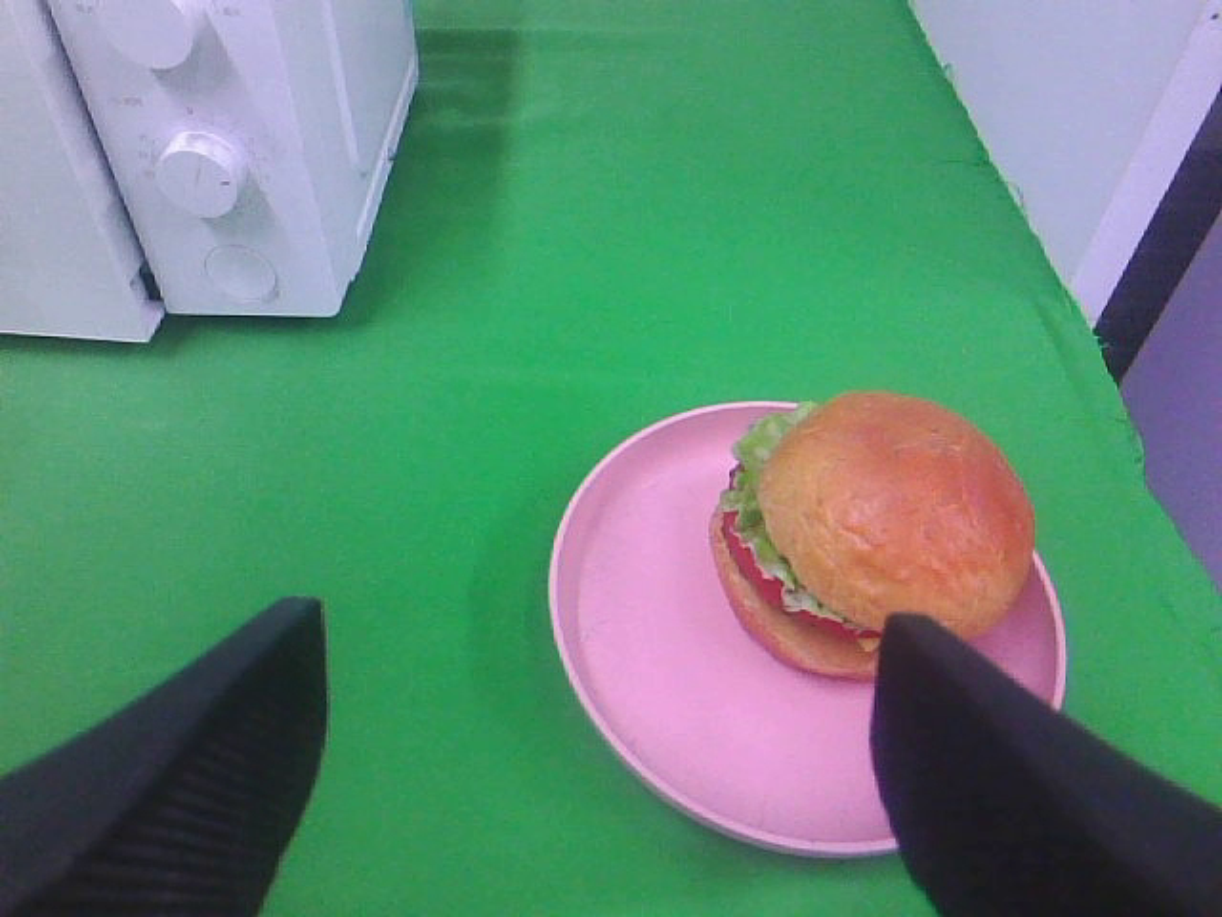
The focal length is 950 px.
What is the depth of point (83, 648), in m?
0.394
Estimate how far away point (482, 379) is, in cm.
50.7
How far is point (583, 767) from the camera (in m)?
0.359
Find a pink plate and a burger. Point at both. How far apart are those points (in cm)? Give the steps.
Pink plate: at (650, 660), depth: about 38.2 cm
Burger: at (879, 530), depth: about 32.8 cm
Difference in the image plane: about 9.6 cm
Depth difference = 38.2 - 32.8 = 5.4 cm
Straight-line distance = sqrt(difference in the image plane^2 + depth difference^2) = sqrt(9.6^2 + 5.4^2) = 11.0 cm
